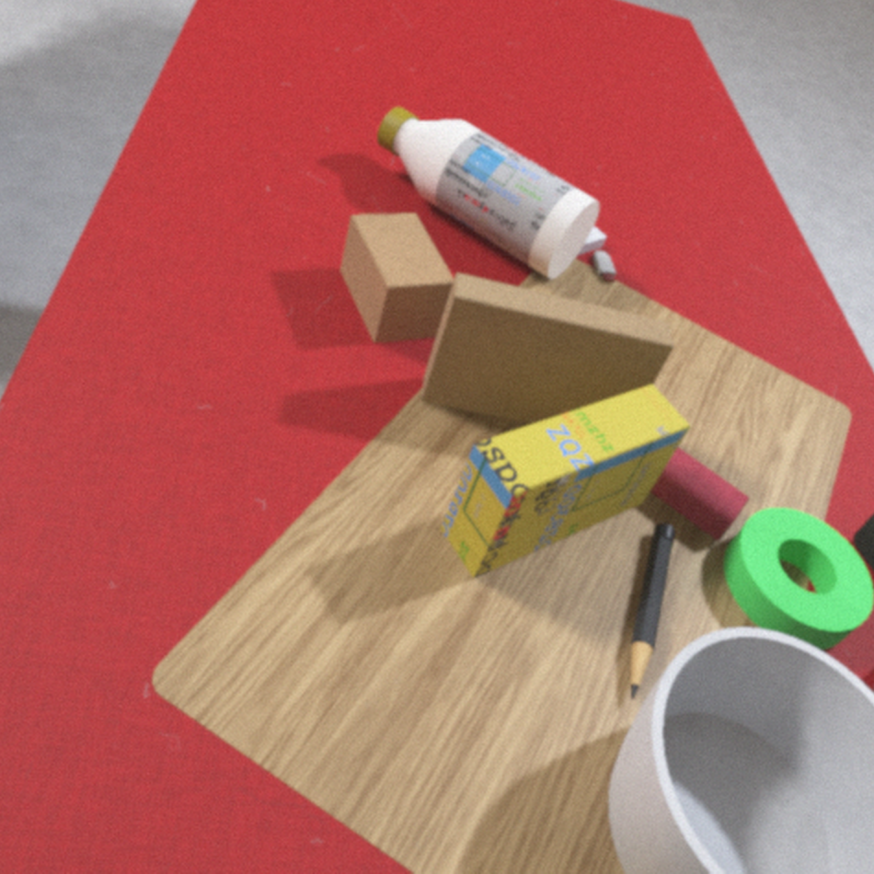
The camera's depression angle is 47°.
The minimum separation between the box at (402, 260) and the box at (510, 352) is 2.9 cm.
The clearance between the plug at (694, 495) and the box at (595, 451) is 0.6 cm.
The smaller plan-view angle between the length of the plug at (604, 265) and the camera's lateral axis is 85°.
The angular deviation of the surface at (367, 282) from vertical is 0°.
